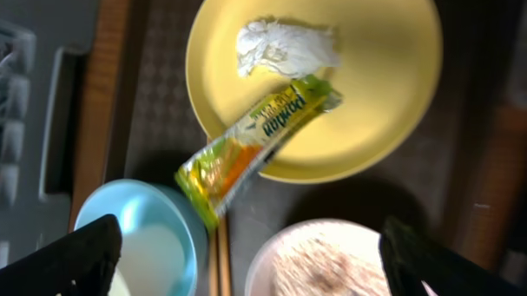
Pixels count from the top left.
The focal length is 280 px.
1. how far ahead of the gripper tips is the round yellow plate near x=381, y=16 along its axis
0.153 m.
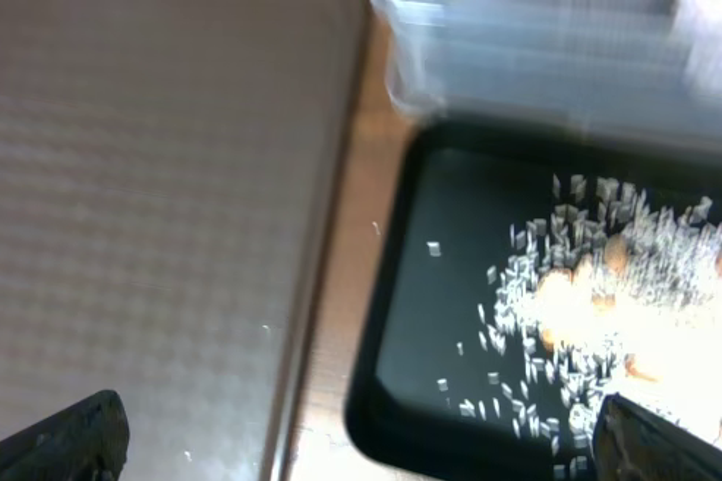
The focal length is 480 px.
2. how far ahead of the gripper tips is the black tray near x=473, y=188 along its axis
0.202 m.
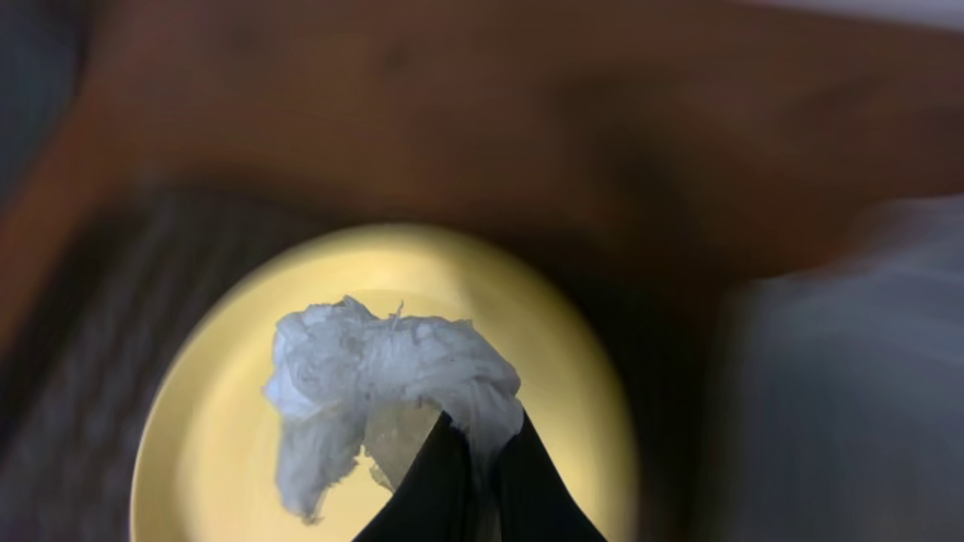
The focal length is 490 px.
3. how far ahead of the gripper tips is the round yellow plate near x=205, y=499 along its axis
0.075 m.
